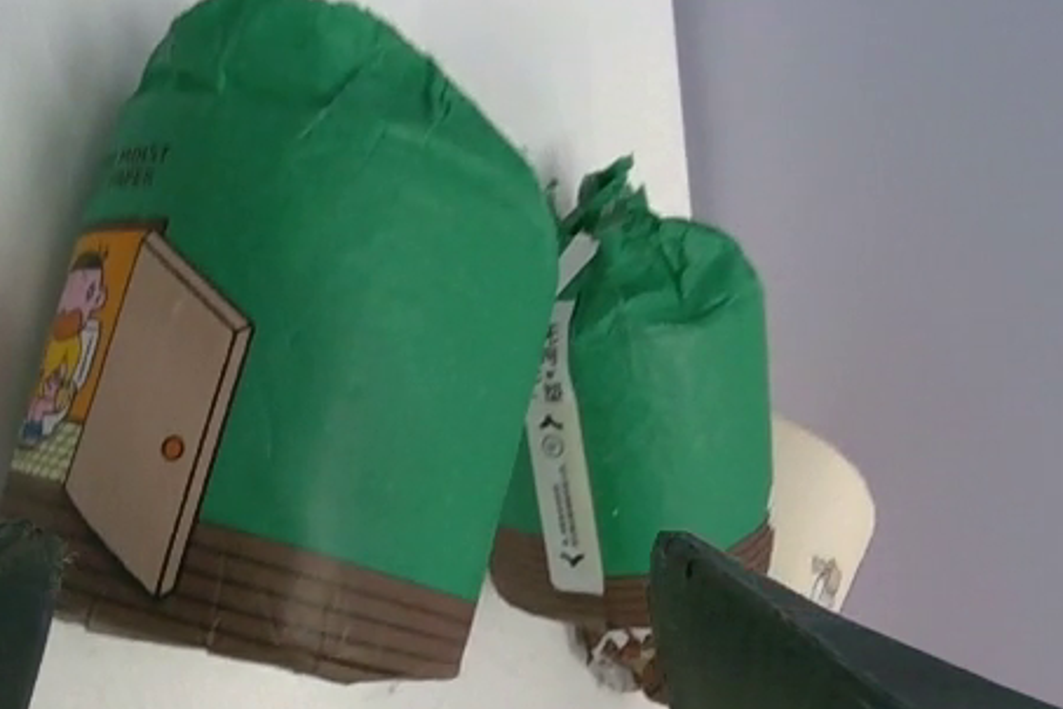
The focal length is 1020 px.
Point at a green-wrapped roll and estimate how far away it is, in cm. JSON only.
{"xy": [287, 379], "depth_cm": 20.3}
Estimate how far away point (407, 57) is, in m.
0.22
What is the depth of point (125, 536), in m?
0.20
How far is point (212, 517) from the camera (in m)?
0.20
